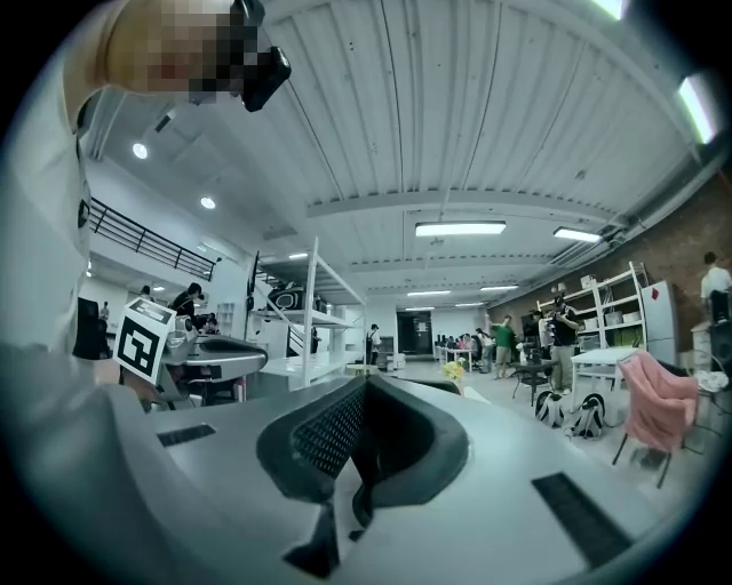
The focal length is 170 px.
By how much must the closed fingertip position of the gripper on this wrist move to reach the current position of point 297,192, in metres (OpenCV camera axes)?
(-0.826, -1.253, 1.748)

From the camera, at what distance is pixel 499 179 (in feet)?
4.913

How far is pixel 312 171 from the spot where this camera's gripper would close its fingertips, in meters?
2.074

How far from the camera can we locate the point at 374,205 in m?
1.895

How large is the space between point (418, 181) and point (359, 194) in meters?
0.705

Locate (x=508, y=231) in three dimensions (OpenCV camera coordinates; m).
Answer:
(2.461, -1.037, 2.414)

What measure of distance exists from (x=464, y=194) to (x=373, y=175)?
3.572 feet

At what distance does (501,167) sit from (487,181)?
0.233 meters

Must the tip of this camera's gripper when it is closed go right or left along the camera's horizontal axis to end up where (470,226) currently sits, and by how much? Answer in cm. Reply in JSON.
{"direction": "right", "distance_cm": 129.0}

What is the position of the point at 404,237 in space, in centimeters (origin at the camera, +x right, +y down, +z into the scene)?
(64.8, -92.7, 285.2)

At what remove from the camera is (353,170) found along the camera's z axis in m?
1.606

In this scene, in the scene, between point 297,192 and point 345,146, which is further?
point 297,192

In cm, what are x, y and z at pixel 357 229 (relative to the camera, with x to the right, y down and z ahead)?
(-14.4, -98.7, 265.3)

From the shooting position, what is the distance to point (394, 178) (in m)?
1.701

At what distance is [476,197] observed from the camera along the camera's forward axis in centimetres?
168.3

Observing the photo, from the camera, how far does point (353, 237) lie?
2.887m

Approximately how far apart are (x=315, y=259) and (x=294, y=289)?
0.285m

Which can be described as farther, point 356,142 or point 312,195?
point 312,195

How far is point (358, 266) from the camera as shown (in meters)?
3.891

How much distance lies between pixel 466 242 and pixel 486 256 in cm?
95.2

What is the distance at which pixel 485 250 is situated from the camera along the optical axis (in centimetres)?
314.6

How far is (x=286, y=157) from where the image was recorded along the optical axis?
1.376m

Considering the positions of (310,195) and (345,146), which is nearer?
(345,146)

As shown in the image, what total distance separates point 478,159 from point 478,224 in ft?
2.494
